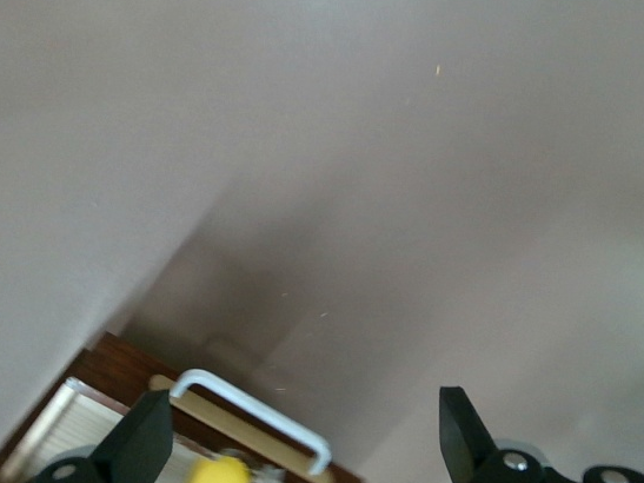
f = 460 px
### How far off is the handle at pixel column 257, row 415 from whoever took this picture? Reply in plain English.
Somewhere near 42 cm.

### Is the spot at pixel column 390, row 449 or the spot at pixel column 297, row 442 the nearer one? Reply in plain English.
the spot at pixel column 297, row 442

### Estimate the camera's range to the spot at pixel column 446, row 342. Reply in plain English.
Somewhere near 59 cm.

### Along the viewing direction, how far away is the spot at pixel column 460, row 329? Reply in plain English.
59 cm, roughly.

